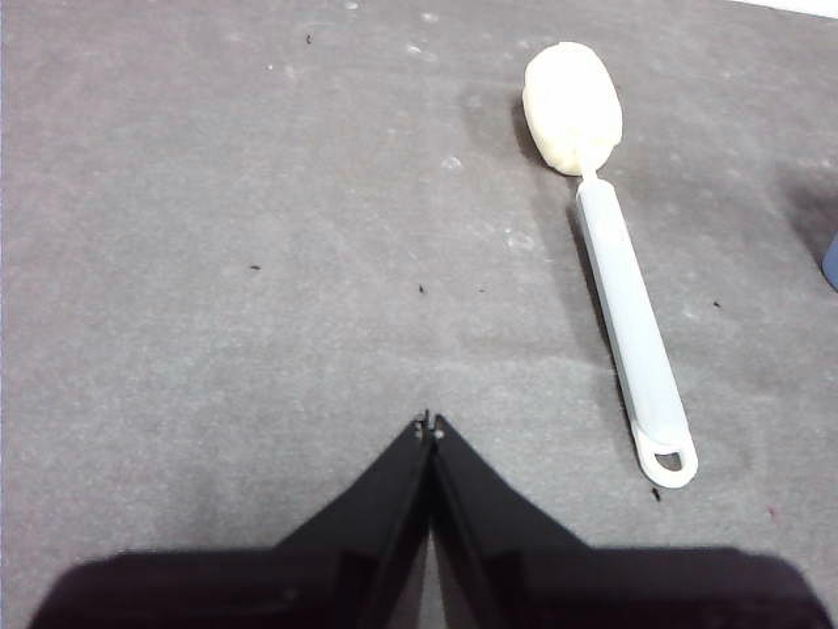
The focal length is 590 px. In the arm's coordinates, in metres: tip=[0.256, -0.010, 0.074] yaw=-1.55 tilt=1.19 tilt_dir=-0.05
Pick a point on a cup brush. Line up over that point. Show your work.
Cup brush: pixel (627, 303)
Going straight down, the gripper lands at: (393, 568)
Error right in the image ≈ 0.094 m
Error up in the image ≈ 0.112 m
Image right, in the arm's axes = (cos(yaw), sin(yaw)) = (cos(-1.55), sin(-1.55)) = (0.021, -1.000)
Image up, in the arm's axes = (-sin(yaw), cos(yaw)) = (1.000, 0.021)
Move = error right × image right + error up × image up = 0.094 × (0.021, -1.000) + 0.112 × (1.000, 0.021) = (0.114, -0.092) m
Target = tip + move = (0.256, -0.010) + (0.114, -0.092) = (0.370, -0.102) m
Length of the move = √(0.114² + (-0.092)²) = 0.146 m
Lined up to begin with (within 0.02 m)? 0.146 ≥ 0.02, so no
